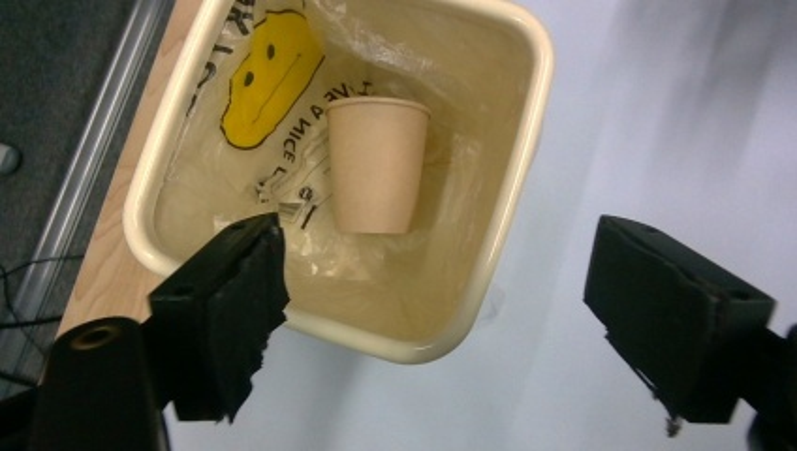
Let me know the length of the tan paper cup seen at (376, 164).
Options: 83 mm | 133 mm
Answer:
83 mm
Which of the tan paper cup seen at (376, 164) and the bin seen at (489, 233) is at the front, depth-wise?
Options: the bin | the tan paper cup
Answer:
the bin
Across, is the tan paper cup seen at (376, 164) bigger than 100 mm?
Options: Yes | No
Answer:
No
